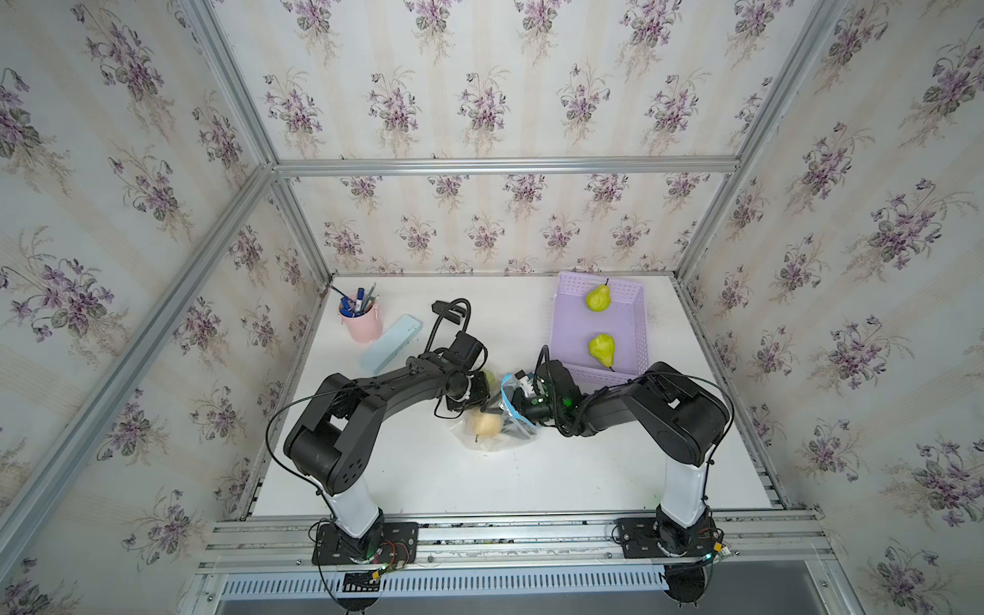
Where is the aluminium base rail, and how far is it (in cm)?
(568, 559), 73.3 cm
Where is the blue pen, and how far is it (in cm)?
(361, 291), 101.6 cm
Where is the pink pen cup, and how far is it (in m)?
(366, 327), 1.057 m
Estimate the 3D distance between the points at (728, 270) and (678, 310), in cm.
17.6
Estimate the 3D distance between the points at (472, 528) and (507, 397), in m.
0.28
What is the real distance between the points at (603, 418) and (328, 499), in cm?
46.1
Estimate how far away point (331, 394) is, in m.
0.49
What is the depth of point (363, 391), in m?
0.51
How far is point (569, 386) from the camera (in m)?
0.77
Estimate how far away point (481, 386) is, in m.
0.83
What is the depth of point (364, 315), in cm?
98.0
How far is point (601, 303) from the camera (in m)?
1.09
